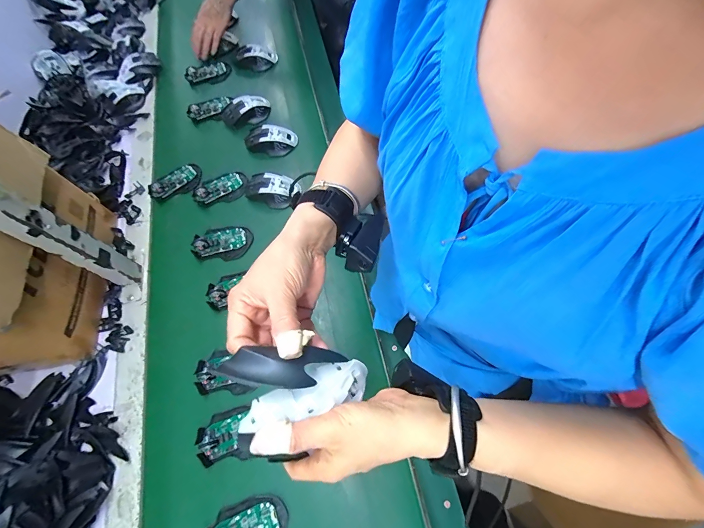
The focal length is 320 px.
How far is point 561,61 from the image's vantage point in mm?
145

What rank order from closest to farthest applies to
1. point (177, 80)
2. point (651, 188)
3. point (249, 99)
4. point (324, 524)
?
point (651, 188), point (324, 524), point (249, 99), point (177, 80)

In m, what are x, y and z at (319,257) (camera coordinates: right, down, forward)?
(-0.031, -0.006, 0.304)

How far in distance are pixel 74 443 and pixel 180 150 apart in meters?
0.601

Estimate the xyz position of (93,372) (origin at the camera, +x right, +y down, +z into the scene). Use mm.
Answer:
(-448, 188, 559)

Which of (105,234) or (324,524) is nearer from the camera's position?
(324,524)

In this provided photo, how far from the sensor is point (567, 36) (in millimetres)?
141

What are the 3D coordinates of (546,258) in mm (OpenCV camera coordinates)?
(104, -3, 172)

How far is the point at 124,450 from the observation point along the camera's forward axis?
50.6 centimetres

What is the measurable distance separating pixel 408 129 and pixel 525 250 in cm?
11.1

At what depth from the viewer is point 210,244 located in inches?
24.84

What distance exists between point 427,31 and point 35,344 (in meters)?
0.638

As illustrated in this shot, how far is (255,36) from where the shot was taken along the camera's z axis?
3.267 feet

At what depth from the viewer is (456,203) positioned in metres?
0.206

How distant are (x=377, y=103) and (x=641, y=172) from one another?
0.194m

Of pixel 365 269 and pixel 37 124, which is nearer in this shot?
pixel 365 269

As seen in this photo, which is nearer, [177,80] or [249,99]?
[249,99]

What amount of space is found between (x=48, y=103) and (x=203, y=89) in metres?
0.374

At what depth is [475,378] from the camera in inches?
13.41

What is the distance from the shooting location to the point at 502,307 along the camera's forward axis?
208mm

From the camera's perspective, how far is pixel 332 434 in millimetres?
230

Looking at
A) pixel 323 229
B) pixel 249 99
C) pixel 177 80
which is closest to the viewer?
pixel 323 229

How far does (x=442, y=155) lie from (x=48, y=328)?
618mm
